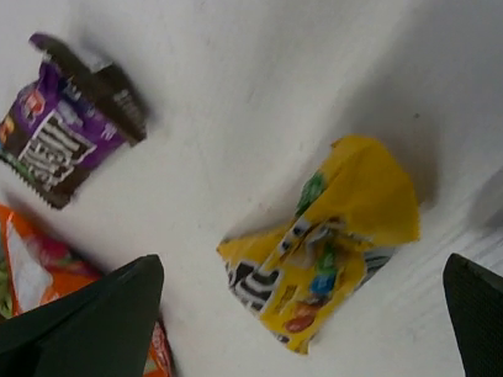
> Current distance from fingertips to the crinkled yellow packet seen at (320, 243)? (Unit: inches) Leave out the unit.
0.3
